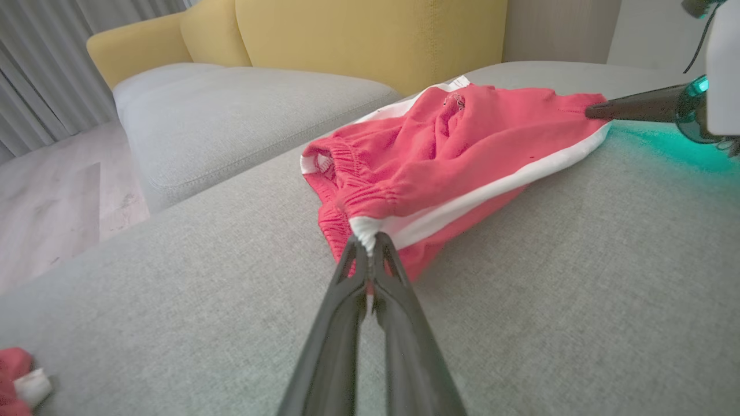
Q1. Say the depth of the spot at pixel 462,356.
A1. 13 cm

Q2. What's the depth of the spot at pixel 226,163 in this frame?
A2. 46 cm

Q3. From the camera, how far is the spot at pixel 333,69?
A3. 86 cm

Q4. Which object, the spot at pixel 269,87 or the spot at pixel 495,377, has more distance to the camera?
A4. the spot at pixel 269,87

